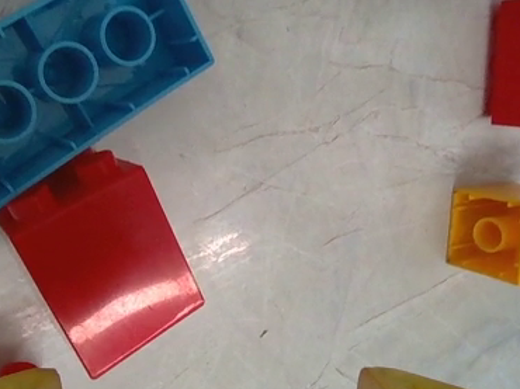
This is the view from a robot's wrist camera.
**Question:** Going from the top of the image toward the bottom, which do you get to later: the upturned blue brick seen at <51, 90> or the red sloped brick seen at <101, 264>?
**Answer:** The red sloped brick

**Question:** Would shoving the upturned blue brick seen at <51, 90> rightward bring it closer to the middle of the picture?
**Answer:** Yes

